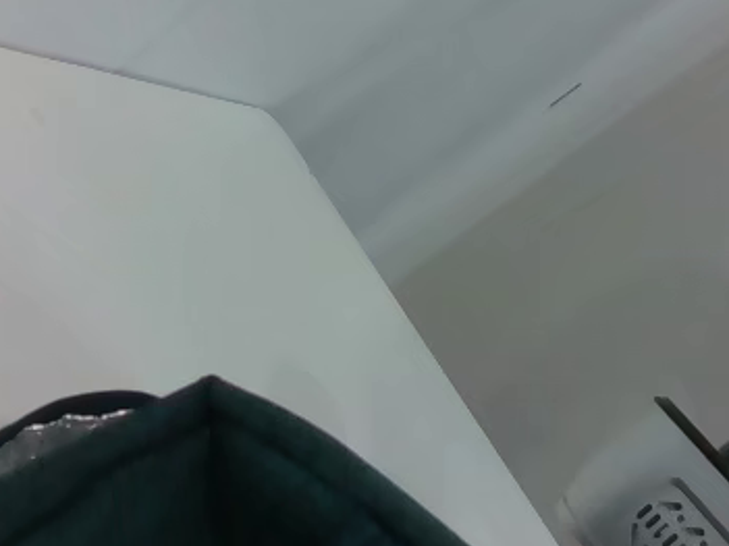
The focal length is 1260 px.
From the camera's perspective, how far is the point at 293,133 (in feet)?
3.359

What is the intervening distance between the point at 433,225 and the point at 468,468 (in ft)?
2.724

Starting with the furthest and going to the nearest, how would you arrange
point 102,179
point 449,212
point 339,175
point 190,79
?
point 449,212 → point 339,175 → point 190,79 → point 102,179

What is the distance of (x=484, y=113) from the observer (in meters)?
1.292

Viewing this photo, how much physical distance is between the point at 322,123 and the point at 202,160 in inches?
10.58

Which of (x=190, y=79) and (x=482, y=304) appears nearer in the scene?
(x=190, y=79)

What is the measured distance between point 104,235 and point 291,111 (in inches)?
14.42

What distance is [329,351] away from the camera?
2.542 feet

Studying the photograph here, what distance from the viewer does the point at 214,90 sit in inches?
33.61

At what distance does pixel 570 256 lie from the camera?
1787 millimetres

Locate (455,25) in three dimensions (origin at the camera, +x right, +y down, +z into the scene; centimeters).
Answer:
(7.2, -19.6, 100.4)

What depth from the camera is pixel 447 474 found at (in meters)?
0.814

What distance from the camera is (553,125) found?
1.539m

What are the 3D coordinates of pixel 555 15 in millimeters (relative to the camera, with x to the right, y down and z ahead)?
(170, -230, 1133)

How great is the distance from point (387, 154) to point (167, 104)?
0.467 m

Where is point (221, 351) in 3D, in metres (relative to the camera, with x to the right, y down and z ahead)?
(-0.074, 0.041, 0.656)

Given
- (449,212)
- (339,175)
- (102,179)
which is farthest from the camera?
(449,212)

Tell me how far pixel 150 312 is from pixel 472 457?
327 mm

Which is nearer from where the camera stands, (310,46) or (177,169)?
(177,169)

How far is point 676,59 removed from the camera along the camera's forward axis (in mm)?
1596

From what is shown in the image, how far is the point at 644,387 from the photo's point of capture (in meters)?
1.782

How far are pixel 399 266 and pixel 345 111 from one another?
2.508ft

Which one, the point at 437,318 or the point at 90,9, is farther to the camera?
the point at 437,318
